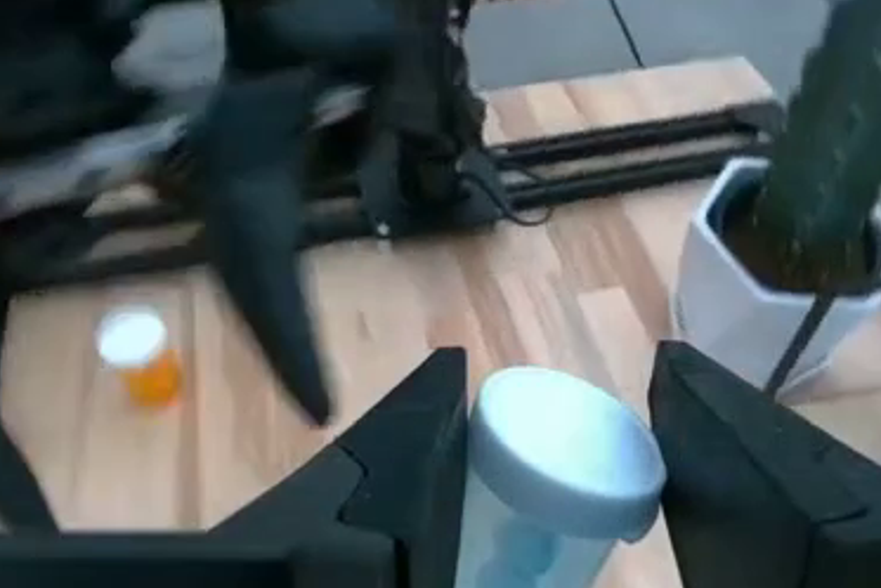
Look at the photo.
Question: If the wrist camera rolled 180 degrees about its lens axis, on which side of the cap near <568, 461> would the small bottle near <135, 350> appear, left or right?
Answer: Right

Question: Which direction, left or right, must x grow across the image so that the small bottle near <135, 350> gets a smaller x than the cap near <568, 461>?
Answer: Right

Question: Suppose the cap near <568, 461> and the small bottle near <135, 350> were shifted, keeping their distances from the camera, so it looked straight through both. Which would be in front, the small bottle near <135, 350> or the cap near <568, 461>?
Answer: The cap

